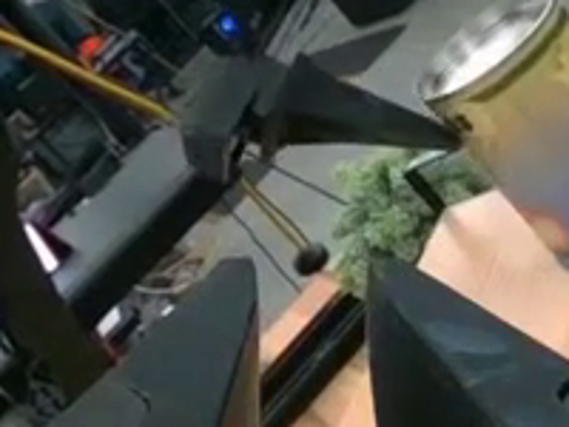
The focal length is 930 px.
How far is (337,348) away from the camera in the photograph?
2.660 ft

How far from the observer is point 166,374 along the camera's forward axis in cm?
7.6

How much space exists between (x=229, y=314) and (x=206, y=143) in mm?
252

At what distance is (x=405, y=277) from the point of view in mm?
101

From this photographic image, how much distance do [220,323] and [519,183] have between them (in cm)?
30.4

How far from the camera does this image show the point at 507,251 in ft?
1.460

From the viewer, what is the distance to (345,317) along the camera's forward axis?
0.848 m

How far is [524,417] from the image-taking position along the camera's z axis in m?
0.071

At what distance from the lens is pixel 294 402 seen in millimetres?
800

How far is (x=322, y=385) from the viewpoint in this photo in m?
0.804

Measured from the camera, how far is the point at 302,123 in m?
0.355

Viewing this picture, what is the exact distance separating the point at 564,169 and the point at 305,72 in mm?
106

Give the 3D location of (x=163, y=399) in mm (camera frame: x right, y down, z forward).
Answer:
(-9, 14, 72)

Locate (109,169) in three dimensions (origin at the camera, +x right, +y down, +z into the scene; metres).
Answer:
(-0.283, -0.072, 1.473)

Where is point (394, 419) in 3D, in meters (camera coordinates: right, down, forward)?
(0.012, 0.022, 0.102)

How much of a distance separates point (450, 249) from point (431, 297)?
1.306 ft
